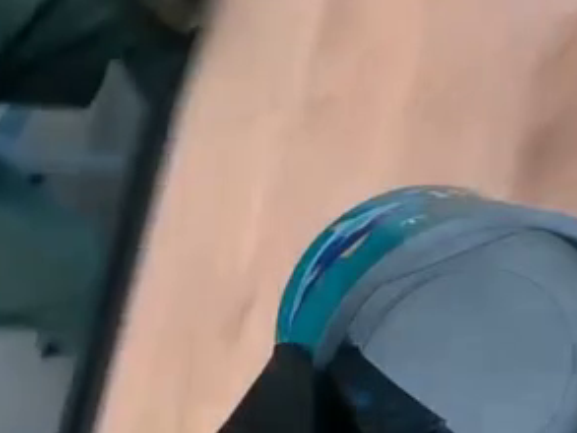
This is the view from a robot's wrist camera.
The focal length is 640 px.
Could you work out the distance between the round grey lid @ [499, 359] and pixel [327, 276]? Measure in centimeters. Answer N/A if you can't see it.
They're about 4.0 cm apart.
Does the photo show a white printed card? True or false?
false
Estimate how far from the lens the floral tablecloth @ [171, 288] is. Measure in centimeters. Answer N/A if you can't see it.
N/A
